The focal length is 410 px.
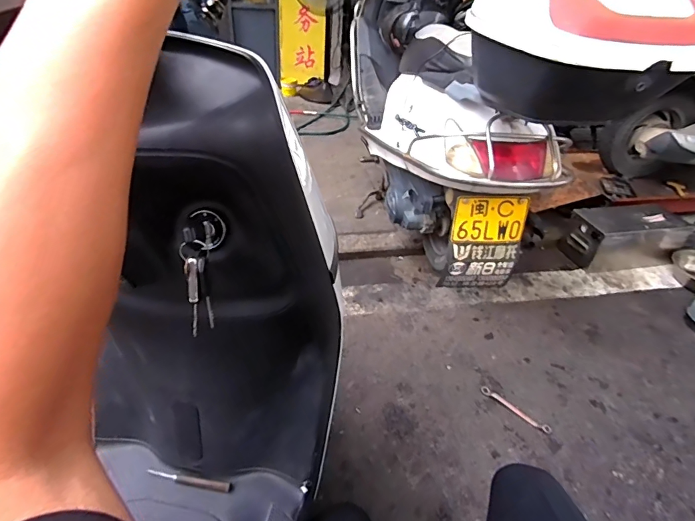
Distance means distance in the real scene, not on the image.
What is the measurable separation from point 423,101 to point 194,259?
1.003 metres

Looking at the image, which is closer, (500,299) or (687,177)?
(500,299)

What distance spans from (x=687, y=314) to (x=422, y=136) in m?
1.103

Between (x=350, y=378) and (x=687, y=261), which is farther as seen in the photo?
(x=687, y=261)

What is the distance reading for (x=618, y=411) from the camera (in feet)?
3.703

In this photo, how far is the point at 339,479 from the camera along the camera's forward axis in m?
0.955

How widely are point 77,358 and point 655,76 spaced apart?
0.837 meters

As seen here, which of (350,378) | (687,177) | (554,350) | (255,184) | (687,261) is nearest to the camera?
(255,184)

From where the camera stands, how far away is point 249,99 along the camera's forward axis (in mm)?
300

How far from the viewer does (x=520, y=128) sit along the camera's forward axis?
41.04 inches

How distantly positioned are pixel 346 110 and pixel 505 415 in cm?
211.0

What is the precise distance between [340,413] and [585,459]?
23.39 inches

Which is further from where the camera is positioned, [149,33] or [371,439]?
[371,439]

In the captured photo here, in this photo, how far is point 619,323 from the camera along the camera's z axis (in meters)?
1.398

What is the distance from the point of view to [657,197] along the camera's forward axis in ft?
5.841

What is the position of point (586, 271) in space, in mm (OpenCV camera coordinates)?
(916, 40, 1609)

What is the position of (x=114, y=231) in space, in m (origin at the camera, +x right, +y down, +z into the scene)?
(-0.108, -0.013, 0.191)

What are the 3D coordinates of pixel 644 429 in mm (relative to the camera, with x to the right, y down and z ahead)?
(760, 432, 1093)

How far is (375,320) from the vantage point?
53.24 inches

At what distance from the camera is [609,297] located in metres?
1.507

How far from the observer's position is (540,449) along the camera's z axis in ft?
3.373

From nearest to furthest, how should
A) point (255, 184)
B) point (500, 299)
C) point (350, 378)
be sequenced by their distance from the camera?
point (255, 184)
point (350, 378)
point (500, 299)

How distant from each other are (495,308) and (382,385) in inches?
20.36
